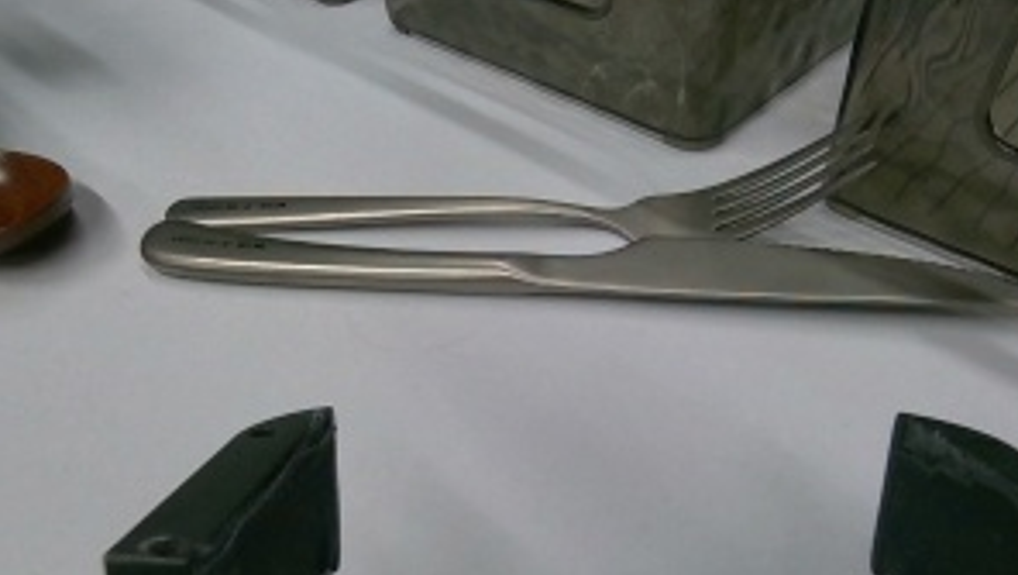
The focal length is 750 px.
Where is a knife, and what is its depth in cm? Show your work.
Pixel: (658, 266)
Opposite edges: (142, 250), (1008, 281)
Size in pixels = √((1008 - 142)² + (281 - 250)²) = 867 px
Actual size ≈ 21.8 cm
Depth = focal length · actual size / size in pixels = 750 · 21.8 / 867 = 18.9 cm
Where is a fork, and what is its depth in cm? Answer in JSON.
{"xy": [737, 208], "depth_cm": 19.5}
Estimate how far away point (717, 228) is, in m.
0.191
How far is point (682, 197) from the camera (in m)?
0.200
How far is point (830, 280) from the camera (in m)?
0.174
